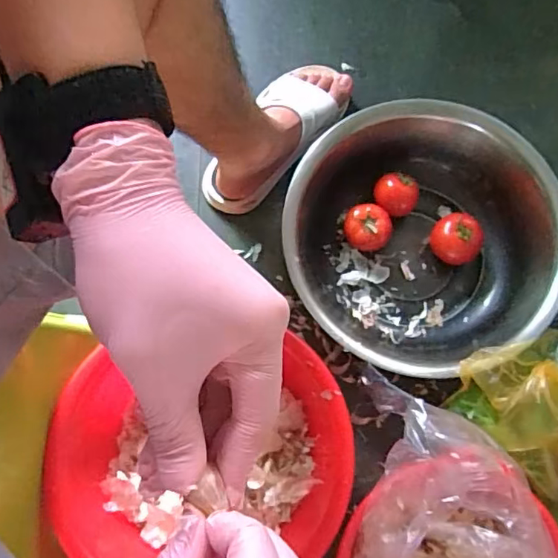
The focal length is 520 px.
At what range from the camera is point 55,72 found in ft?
0.701

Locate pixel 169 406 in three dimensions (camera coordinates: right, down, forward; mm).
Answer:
(-44, 52, 211)

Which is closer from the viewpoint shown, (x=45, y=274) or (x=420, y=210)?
(x=45, y=274)

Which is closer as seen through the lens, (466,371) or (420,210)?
(466,371)

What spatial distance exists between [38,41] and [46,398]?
0.576 m

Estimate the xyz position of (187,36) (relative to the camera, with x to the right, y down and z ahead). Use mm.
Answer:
(-70, -187, 419)

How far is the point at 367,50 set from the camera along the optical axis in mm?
870

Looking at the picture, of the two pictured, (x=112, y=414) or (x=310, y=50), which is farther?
(x=310, y=50)

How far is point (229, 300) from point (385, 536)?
0.485 m

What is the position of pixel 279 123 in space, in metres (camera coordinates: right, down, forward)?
(0.001, -0.208, 0.720)

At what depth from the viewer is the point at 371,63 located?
2.845ft

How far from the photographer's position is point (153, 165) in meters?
0.217

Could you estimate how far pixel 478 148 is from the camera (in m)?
0.750

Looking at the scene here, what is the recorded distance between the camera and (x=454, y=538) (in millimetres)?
585

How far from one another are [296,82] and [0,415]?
627 mm

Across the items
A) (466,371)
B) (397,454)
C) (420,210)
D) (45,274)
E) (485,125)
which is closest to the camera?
(45,274)

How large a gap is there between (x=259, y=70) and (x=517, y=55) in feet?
1.352

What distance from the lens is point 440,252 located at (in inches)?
29.68

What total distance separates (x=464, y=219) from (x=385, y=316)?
176 millimetres

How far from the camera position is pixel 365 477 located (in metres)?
0.694

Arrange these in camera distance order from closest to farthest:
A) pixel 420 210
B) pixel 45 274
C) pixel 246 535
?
pixel 246 535 → pixel 45 274 → pixel 420 210

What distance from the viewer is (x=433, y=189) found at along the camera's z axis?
2.616 ft

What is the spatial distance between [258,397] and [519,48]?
2.770 ft
